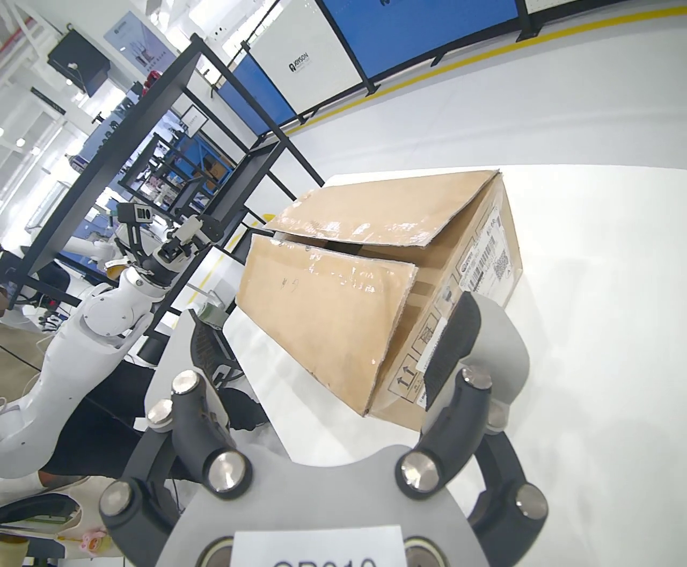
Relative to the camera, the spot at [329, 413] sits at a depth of 0.39 m.
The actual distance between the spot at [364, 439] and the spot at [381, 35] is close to 3.02 m.
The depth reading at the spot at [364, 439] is 0.34 m.
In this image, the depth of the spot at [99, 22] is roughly 2.27 m.
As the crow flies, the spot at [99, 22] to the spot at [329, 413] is 4.29 m.
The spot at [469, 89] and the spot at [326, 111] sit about 2.11 m from each other.
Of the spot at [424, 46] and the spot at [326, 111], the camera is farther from the spot at [326, 111].
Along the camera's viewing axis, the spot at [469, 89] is 1.69 m out.
